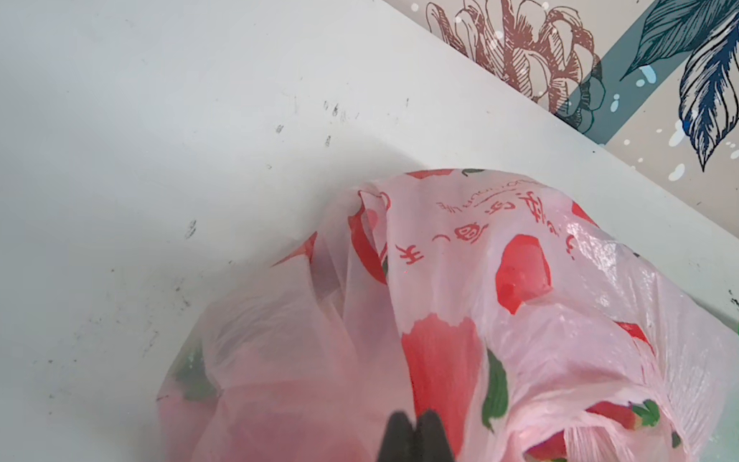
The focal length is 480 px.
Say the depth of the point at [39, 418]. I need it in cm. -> 23.1 cm
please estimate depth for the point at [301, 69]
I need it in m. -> 0.421 m
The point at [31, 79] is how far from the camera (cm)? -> 30.3 cm
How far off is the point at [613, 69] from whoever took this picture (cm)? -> 57.0 cm
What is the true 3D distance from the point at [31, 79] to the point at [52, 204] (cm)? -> 8.5 cm
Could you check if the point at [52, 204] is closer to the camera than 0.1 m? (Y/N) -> N
